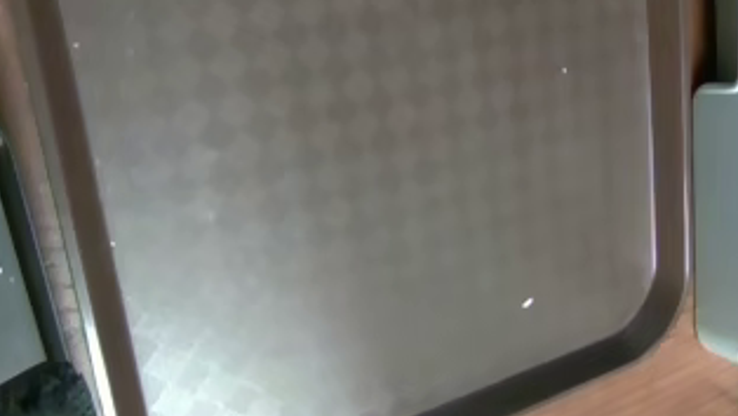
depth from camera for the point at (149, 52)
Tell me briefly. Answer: Looking through the camera, the point at (149, 52) is about 29.2 centimeters away.
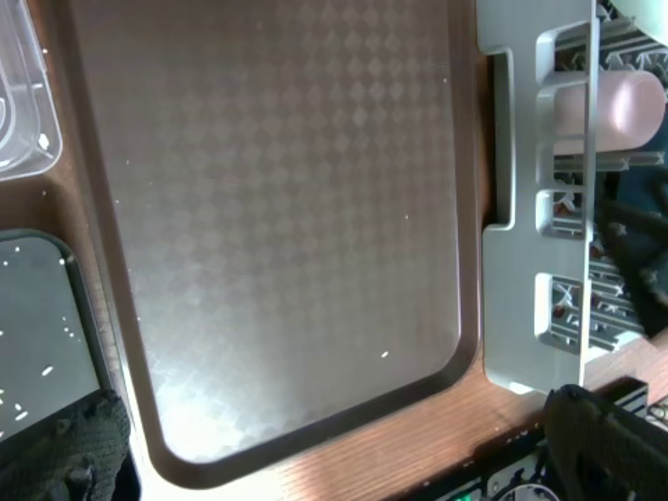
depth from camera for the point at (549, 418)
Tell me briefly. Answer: Looking through the camera, the point at (549, 418) is about 9.4 centimeters away.
